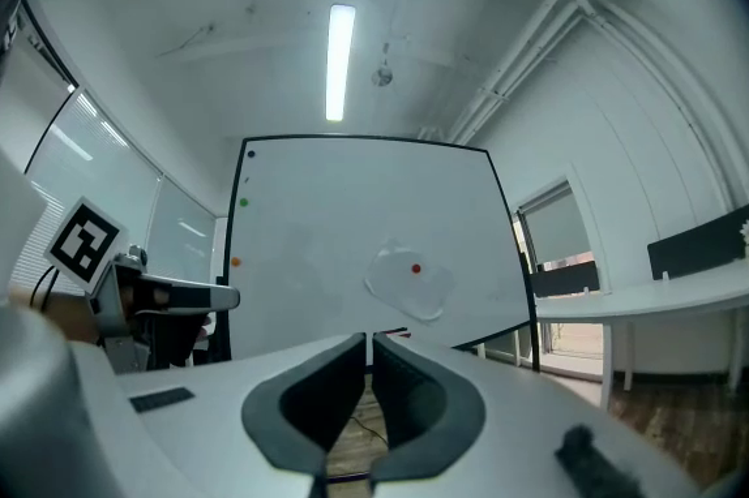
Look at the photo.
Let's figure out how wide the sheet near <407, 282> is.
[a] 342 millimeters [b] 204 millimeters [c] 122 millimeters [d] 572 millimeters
[b] 204 millimeters

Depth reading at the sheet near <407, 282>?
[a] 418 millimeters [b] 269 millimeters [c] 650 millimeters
[c] 650 millimeters

